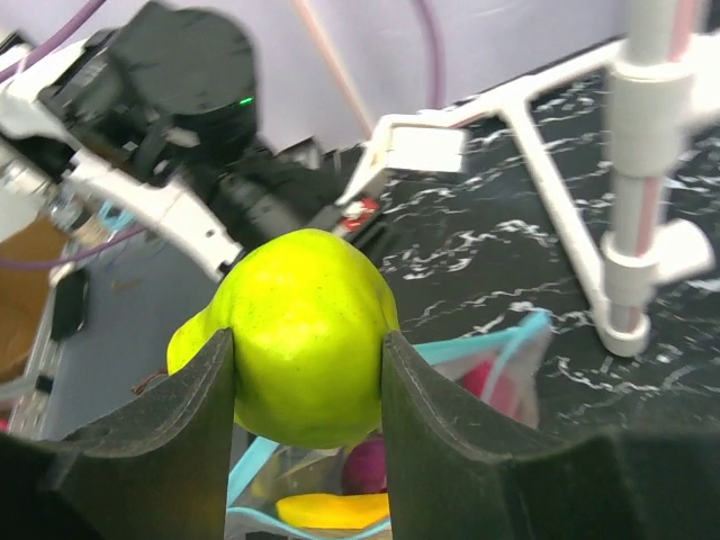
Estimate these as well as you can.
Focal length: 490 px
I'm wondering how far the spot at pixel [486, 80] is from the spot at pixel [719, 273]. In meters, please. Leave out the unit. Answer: 0.425
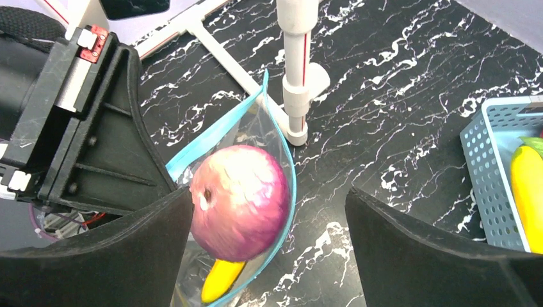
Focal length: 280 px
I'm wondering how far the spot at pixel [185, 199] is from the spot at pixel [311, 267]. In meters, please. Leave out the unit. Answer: 0.325
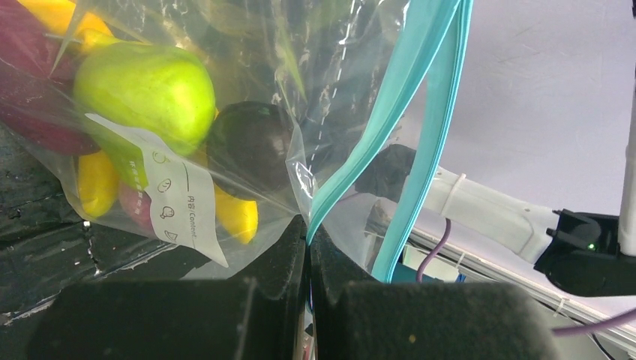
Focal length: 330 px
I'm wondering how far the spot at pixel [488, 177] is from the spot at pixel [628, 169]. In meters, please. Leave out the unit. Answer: 0.399
